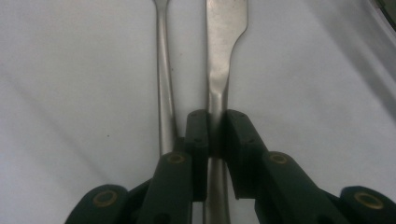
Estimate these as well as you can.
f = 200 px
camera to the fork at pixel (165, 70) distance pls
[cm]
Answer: 10.7 cm
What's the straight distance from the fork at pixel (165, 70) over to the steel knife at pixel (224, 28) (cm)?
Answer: 3.7 cm
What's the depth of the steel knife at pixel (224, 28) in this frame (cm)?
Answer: 8.9 cm
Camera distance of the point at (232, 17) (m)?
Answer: 0.088 m
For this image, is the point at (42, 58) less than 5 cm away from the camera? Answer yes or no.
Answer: No
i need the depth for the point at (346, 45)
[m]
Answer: 0.107 m
